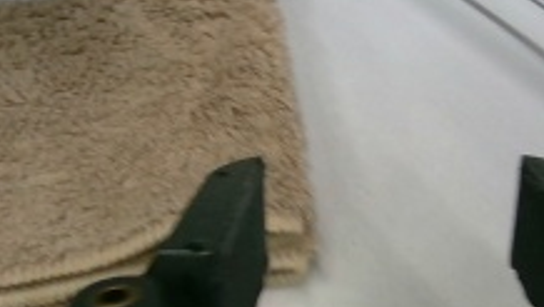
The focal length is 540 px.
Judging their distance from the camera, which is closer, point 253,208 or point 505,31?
point 253,208

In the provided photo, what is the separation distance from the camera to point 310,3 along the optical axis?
0.227 metres

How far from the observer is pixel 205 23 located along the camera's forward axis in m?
0.205

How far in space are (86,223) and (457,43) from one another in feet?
0.471

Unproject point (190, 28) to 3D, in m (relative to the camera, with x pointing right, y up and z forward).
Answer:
(-0.029, 0.046, 0.205)

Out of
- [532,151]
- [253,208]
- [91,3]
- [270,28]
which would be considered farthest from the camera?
[91,3]

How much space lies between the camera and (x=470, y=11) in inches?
8.21

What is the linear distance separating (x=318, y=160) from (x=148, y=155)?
0.179 feet

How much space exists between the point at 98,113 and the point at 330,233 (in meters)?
0.089

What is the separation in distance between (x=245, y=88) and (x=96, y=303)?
123mm

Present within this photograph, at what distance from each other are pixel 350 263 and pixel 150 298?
0.102 metres

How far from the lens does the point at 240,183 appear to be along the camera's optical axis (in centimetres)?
9.0

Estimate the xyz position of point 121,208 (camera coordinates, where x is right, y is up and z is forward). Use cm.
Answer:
(-4.4, -1.6, 16.7)

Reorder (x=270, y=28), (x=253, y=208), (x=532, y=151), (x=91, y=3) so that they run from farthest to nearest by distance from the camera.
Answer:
(x=91, y=3) > (x=270, y=28) > (x=532, y=151) > (x=253, y=208)

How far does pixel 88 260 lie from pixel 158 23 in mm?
94

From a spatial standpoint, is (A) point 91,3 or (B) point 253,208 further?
(A) point 91,3

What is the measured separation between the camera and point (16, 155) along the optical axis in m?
0.186

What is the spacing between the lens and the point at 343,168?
0.180 meters

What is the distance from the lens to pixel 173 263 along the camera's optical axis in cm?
7.1

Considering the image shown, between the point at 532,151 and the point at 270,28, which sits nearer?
the point at 532,151

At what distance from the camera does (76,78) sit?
7.98 inches

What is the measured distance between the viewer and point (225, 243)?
2.91 inches

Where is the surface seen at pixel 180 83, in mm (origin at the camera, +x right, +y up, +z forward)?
(-31, 24, 193)
